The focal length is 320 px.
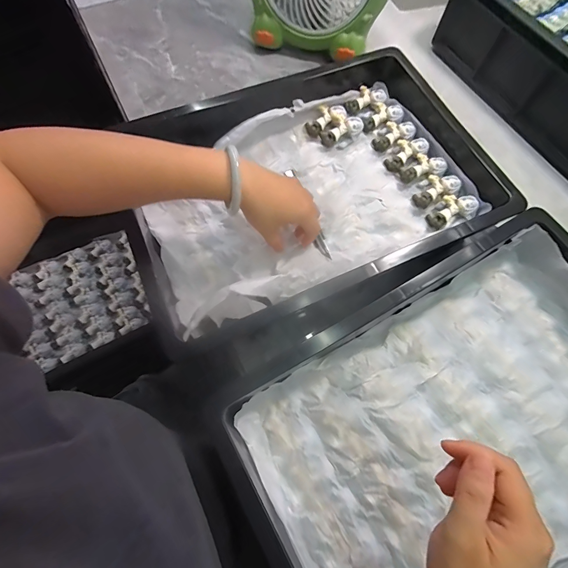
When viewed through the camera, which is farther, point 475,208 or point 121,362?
point 121,362

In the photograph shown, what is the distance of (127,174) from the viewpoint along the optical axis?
0.930ft

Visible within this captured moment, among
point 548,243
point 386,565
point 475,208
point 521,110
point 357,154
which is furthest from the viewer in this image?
point 521,110

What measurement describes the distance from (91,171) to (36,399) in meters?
0.187

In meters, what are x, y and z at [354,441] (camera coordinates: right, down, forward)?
(0.074, 0.167, 0.335)

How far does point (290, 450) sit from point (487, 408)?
0.221 m

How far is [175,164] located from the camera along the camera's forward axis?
11.19 inches

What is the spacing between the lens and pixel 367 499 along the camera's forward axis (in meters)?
0.319

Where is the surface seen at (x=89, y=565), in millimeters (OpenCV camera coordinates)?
(-99, 143, 161)

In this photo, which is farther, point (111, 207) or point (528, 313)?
point (528, 313)

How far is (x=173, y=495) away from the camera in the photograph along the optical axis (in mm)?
220

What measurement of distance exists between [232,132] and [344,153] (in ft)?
0.559

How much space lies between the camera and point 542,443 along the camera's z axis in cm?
33.3

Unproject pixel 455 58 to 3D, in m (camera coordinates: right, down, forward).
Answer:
(0.307, -0.403, 0.567)

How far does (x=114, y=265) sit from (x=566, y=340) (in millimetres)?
837

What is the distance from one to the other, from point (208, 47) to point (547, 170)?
2.007 feet

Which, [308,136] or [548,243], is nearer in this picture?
[548,243]

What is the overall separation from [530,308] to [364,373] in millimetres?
226

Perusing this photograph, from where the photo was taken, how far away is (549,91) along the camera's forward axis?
48.2cm

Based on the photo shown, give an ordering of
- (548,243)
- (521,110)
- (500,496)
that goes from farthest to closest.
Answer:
(521,110) → (548,243) → (500,496)

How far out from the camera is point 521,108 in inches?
20.43

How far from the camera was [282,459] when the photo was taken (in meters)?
0.326

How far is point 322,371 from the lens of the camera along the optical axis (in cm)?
35.3
